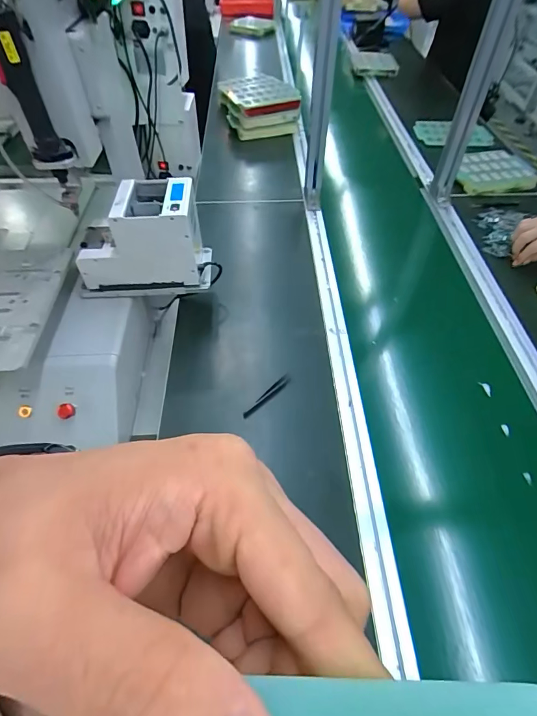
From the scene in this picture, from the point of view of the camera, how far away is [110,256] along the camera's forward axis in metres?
0.68

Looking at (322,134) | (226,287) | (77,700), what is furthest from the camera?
(322,134)

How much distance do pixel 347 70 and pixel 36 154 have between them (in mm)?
2325

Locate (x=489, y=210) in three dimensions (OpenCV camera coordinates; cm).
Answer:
(58.0, -38.7, 103.0)

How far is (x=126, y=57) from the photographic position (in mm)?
924

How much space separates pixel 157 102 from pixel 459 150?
0.78 metres

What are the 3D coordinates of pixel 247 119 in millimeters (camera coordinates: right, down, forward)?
(-69, -785, 1293)

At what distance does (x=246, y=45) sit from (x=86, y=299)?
205.6 cm

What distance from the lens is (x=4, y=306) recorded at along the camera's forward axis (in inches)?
24.41

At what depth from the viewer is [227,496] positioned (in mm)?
98

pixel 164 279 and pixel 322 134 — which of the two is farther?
pixel 322 134

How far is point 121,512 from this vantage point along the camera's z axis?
0.10 meters

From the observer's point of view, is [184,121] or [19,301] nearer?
[19,301]

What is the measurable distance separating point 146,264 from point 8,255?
0.27 m

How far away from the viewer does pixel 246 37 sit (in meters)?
2.05

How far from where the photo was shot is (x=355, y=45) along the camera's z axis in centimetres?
215.3

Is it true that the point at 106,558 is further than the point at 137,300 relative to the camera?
No

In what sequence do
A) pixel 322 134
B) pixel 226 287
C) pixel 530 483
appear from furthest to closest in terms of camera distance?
pixel 322 134 → pixel 226 287 → pixel 530 483

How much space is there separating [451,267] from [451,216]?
0.13m

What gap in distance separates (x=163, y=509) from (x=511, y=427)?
70.7 cm

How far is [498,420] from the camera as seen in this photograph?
0.67 m

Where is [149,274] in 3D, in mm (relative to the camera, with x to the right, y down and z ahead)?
(-212, -149, 702)

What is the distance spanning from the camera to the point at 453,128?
97.0 cm
